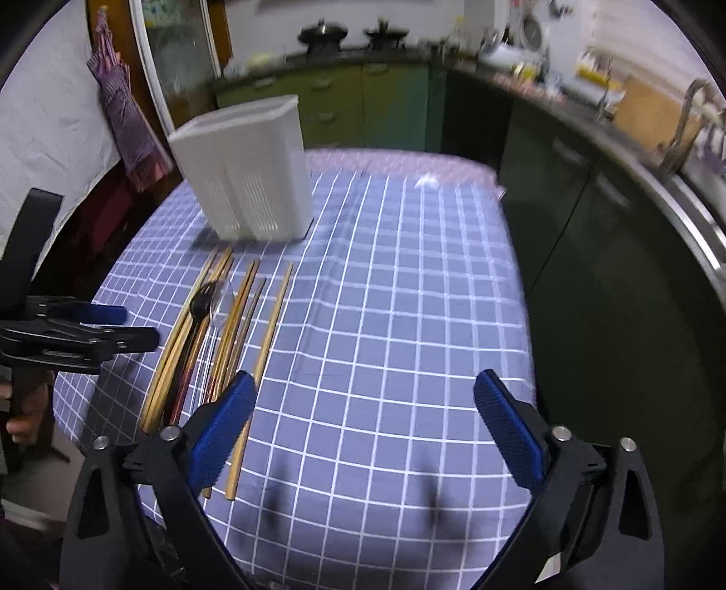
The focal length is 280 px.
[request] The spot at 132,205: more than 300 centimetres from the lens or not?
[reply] No
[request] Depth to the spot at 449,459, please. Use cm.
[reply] 18.3 centimetres
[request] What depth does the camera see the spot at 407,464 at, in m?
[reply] 0.185 metres
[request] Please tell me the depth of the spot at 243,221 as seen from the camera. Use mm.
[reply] 309 millimetres
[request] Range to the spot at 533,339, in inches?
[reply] 32.9 inches
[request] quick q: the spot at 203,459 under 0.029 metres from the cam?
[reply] No
